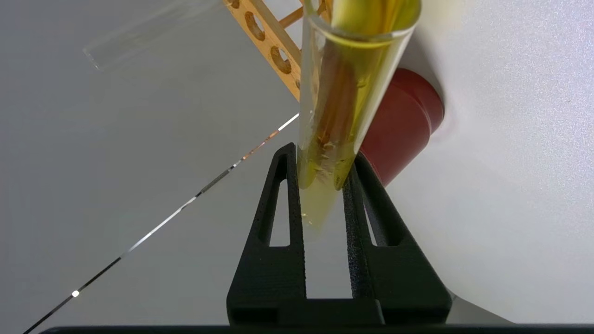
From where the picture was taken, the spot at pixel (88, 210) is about 37 centimeters away.
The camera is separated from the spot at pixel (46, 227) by 36 centimeters.
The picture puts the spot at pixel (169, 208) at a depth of 40 centimeters.
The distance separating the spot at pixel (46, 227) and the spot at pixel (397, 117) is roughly 42 centimeters.
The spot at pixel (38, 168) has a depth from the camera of 36 centimeters.
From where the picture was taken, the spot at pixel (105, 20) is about 38 centimeters away.
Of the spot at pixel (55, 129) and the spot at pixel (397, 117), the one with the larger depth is the spot at pixel (55, 129).
